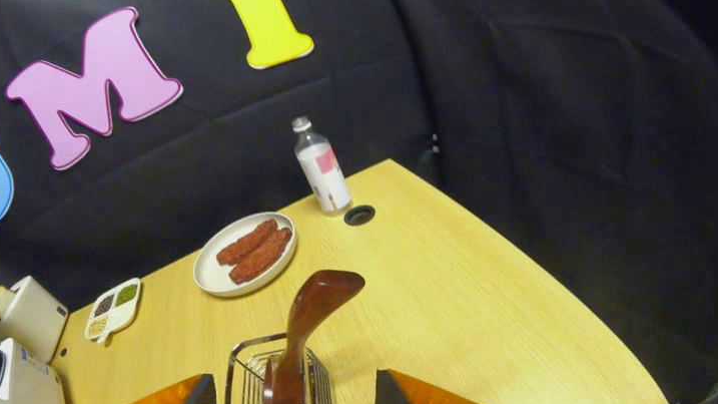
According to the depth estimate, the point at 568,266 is 70.7 cm from the camera.
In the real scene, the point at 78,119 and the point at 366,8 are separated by 75.2 cm, point to point.
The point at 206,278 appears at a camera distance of 50.1 cm.
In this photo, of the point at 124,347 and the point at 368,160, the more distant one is the point at 368,160.
